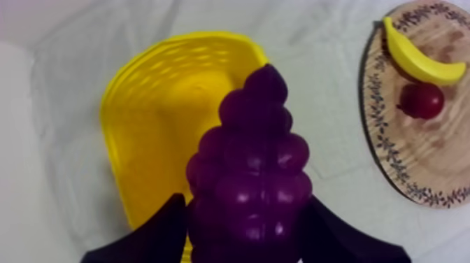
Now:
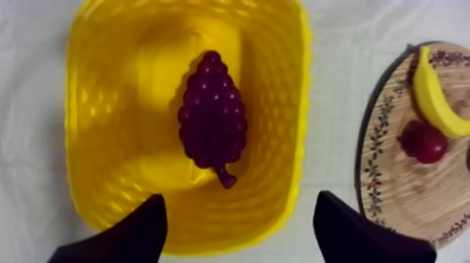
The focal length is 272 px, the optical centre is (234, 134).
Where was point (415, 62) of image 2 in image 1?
[384, 35]
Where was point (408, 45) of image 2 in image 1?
[374, 22]
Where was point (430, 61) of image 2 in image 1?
[398, 27]
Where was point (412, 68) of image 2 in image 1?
[384, 41]
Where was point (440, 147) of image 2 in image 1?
[437, 99]
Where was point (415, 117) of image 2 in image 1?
[407, 82]
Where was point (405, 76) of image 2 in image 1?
[380, 51]
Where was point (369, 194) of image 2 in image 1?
[391, 165]
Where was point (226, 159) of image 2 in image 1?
moved
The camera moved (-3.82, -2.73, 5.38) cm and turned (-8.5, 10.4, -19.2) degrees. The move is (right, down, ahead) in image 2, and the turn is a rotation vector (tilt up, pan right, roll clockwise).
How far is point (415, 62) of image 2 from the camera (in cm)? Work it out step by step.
Same point in image 1: (384, 35)
Lens distortion: too large to triangulate
Depth ≈ 28.3 cm
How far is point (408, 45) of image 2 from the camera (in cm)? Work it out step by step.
Same point in image 1: (374, 22)
Lens distortion: too large to triangulate
Depth ≈ 29.3 cm
